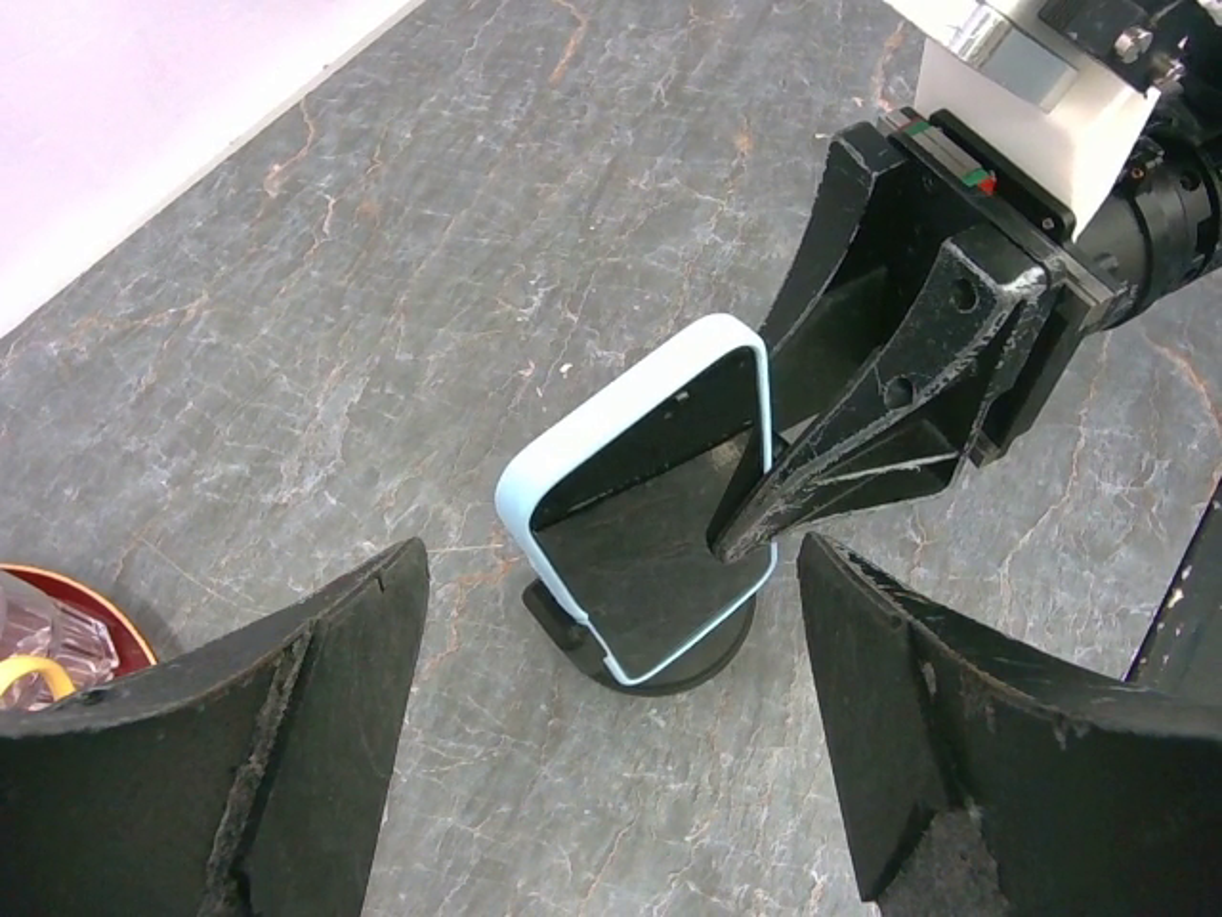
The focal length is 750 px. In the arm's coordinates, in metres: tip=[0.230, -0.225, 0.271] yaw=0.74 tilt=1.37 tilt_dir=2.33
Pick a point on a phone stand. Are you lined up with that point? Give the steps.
Phone stand: pixel (718, 648)
Going straight down, the gripper lands at: (671, 739)
Offset right in the picture ≈ 0.026 m
Offset up in the picture ≈ 0.043 m
Picture right, in the arm's axes = (cos(yaw), sin(yaw)) = (cos(0.74), sin(0.74)) = (0.738, 0.674)
Picture up, in the arm's axes = (-sin(yaw), cos(yaw)) = (-0.674, 0.738)
Move = offset right · picture right + offset up · picture up = 0.026 · (0.738, 0.674) + 0.043 · (-0.674, 0.738) = (-0.010, 0.049) m
New position = tip + move = (0.230, -0.225) + (-0.010, 0.049) = (0.220, -0.176) m
Distance to move = √((-0.010)² + 0.049²) = 0.050 m
Lined up (within 0.02 m)? 0.050 ≥ 0.02, so no
